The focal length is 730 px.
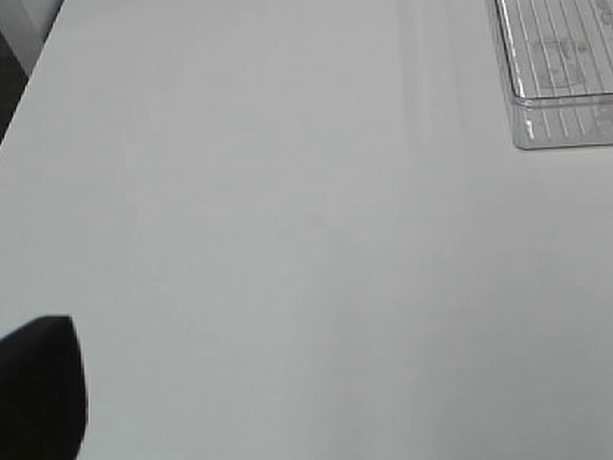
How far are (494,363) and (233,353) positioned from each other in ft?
0.45

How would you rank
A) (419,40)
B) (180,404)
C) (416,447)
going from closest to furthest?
(416,447) < (180,404) < (419,40)

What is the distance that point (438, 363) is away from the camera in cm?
37.9

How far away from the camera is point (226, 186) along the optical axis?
0.47 metres

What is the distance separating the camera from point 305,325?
1.325ft

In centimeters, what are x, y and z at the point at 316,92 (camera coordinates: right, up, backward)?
(0.7, 9.7, -51.0)

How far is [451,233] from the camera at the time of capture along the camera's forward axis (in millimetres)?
425

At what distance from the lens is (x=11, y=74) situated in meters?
1.72

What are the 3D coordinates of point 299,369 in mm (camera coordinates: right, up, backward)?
(-3, -72, -389)

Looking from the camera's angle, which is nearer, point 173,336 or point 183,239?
point 173,336

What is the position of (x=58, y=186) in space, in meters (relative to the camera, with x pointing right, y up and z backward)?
(-0.160, 0.029, -0.489)

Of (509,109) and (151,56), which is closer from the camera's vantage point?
(509,109)

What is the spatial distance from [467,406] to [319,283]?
10.7 cm

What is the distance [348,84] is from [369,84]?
0.048ft

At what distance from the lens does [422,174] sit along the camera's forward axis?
0.45 m

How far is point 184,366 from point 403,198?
0.16m

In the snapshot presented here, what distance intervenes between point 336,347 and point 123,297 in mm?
129

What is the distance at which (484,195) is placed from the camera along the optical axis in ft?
1.44

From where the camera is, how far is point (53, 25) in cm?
61.7

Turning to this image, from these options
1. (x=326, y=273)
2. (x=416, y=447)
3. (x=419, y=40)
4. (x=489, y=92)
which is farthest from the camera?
(x=419, y=40)

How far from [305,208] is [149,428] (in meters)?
0.15

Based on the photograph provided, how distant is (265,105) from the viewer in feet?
1.67
